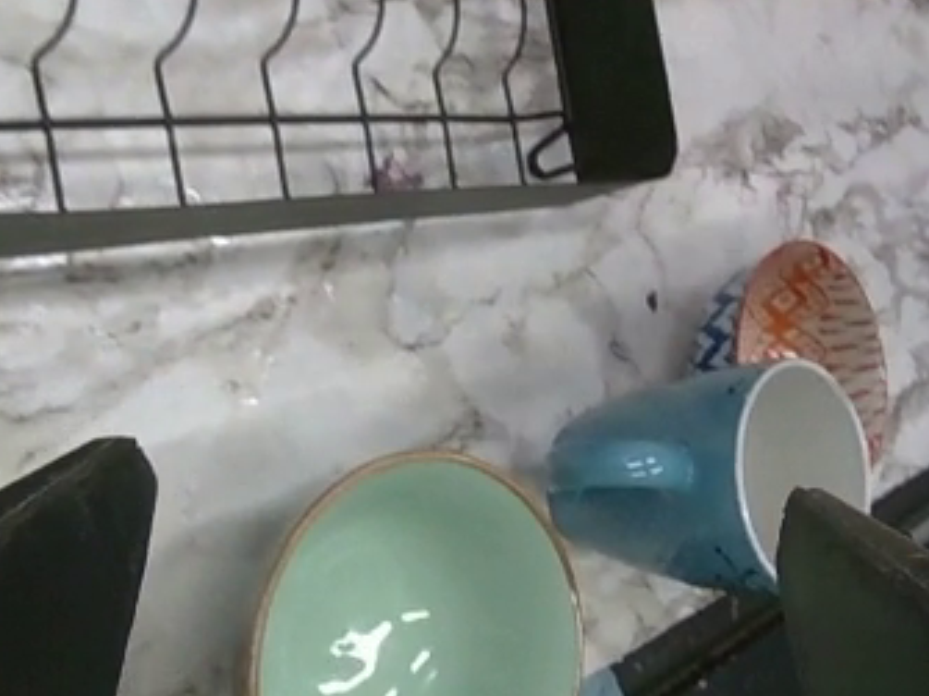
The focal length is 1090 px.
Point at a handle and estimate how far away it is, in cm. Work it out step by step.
Position in the image: (597, 467)
Edge pixels: (550, 468), (691, 464)
Span in the image = sqrt((691 - 550)**2 + (468 - 464)**2) = 141 px
Physical span ~ 4.6 cm
Depth = focal length * physical span / span in the image = 1090 * 4.6 / 141 = 35.6 cm
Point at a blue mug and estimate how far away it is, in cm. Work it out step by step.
Position in the image: (672, 481)
Edge pixels: (690, 379), (728, 589)
Span in the image = sqrt((728 - 690)**2 + (589 - 379)**2) = 213 px
Physical span ~ 7.3 cm
Depth = focal length * physical span / span in the image = 1090 * 7.3 / 213 = 37.4 cm
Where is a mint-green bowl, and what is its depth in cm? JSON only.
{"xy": [414, 666], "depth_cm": 35.8}
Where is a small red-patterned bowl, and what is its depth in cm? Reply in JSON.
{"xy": [802, 306], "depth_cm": 51.5}
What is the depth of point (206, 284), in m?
0.34
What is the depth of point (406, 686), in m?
0.36
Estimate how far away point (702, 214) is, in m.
0.52
